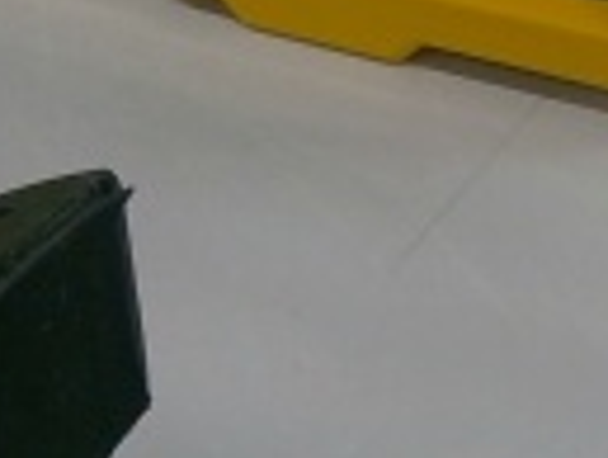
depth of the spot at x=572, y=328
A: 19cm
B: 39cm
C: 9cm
A: 19cm
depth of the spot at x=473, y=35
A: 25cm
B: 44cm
A: 25cm
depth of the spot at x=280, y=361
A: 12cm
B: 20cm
B: 20cm
